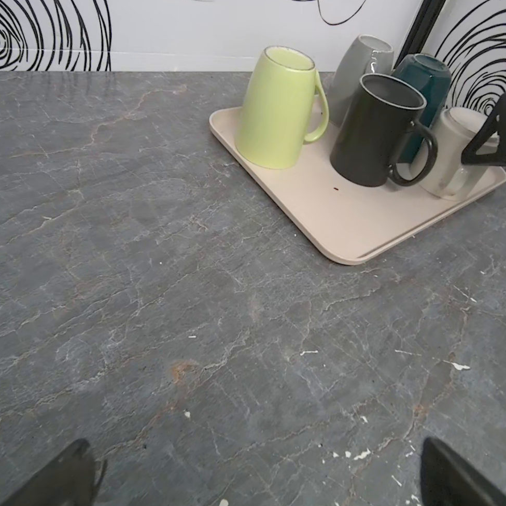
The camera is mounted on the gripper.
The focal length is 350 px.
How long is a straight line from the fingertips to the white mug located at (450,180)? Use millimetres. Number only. 427
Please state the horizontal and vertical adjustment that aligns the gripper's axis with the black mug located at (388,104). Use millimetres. 138 right, 53 up
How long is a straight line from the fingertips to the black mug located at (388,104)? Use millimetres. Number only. 366
